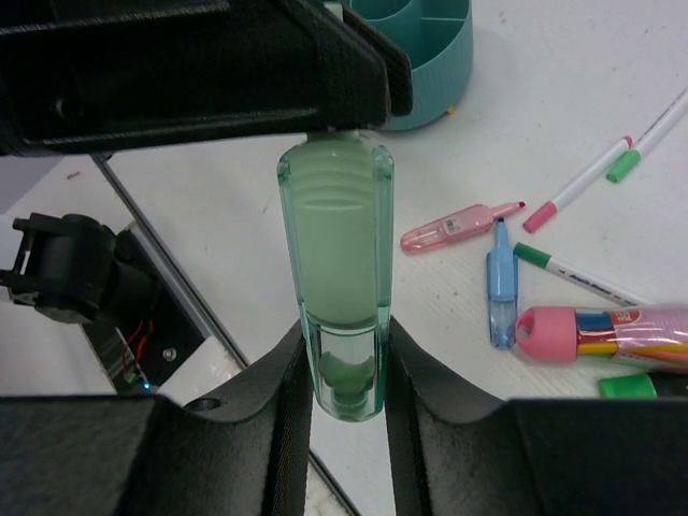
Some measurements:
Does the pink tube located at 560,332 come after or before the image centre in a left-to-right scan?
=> after
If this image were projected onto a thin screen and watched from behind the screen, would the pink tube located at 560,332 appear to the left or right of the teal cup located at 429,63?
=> left
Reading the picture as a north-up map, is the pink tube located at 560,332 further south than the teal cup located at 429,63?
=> yes
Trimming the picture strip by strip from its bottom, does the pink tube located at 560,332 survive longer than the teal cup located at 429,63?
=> no
